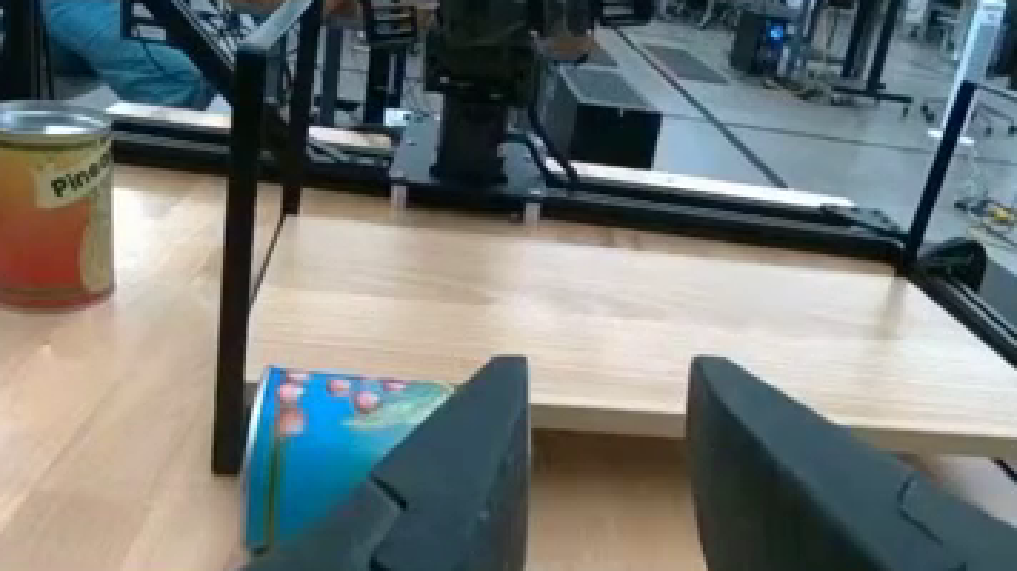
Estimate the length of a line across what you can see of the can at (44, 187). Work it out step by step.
Actual size ≈ 10.8 cm
Edges: (42, 100), (47, 306)
Size in pixels = √((47 - 42)² + (306 - 100)²) = 206 px
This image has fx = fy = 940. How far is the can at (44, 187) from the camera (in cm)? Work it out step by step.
Distance = focal length × actual size / size in pixels = 940 × 10.8 / 206 = 49.3 cm
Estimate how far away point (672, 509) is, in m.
0.416
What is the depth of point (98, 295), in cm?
51.0
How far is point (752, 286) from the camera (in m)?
0.564
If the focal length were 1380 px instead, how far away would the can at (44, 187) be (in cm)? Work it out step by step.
Distance = focal length × actual size / size in pixels = 1380 × 10.8 / 206 = 72.3 cm
